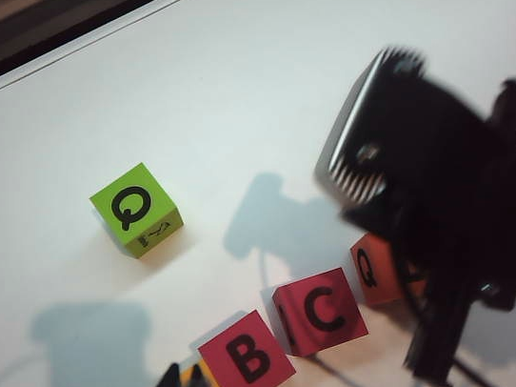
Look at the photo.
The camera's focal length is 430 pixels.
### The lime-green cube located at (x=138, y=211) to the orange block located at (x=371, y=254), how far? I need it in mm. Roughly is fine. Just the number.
184

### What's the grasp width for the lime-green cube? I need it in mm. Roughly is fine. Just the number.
51

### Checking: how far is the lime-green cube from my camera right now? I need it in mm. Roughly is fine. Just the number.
342

